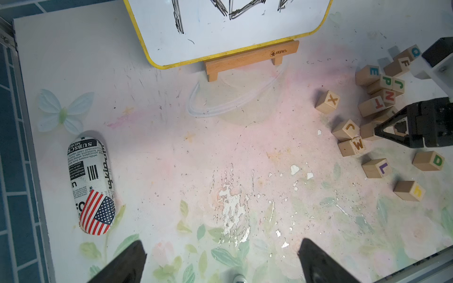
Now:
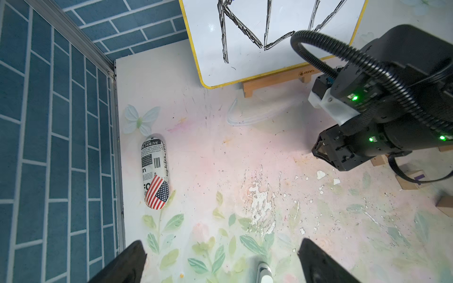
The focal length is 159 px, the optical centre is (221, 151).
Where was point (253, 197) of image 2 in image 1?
[224, 202]
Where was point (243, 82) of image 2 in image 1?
[205, 61]
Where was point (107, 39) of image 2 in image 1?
out of view
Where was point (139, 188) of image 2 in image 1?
[69, 209]
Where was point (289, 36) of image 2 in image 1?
[259, 2]
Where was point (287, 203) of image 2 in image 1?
[261, 204]
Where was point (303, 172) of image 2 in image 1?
[277, 168]
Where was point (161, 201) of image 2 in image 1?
[103, 224]
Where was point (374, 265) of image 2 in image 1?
[344, 255]
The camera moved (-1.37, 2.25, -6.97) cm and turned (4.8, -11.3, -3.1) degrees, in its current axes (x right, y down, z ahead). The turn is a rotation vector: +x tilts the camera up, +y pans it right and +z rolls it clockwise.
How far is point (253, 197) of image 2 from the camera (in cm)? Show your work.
Same point in image 1: (224, 202)
Lens distortion: small
With the camera's turn undone = (224, 202) rotated by (-4.8, 11.3, 3.1) degrees = (253, 219)
Parallax in y = 219 - 197 = 22 px
Pixels from centre = 219 - 151 = 68 px
Depth = (focal length × move down - pixels from centre × move ahead) / parallax = (159 × 2.25 - 68 × (-6.97)) / 22 = (357.75 - (-473.96)) / 22 = 831.71 / 22 = 37.8 cm
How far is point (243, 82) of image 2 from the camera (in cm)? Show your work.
Same point in image 1: (205, 61)
Lens distortion: small, but non-square pixels can throw off triangulation
Depth ≈ 37.3 cm
